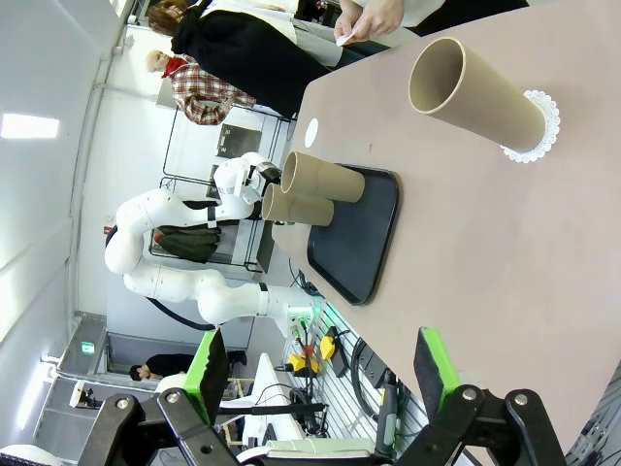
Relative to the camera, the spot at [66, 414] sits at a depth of 8.4 feet.
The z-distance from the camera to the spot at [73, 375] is 9.9 feet.
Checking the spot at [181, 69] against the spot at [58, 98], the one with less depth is the spot at [181, 69].
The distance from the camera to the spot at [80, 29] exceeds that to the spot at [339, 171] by 5.7 feet.
